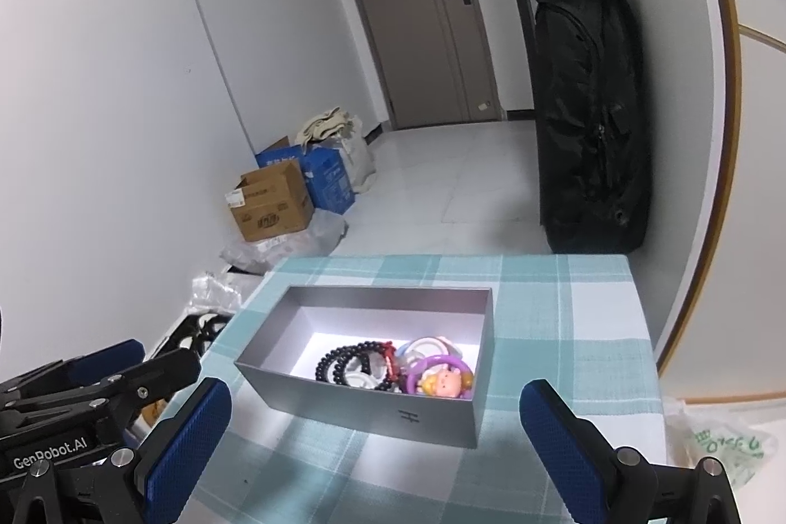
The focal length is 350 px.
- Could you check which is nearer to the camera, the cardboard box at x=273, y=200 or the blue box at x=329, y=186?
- the cardboard box
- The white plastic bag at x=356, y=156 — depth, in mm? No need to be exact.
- about 1603 millimetres
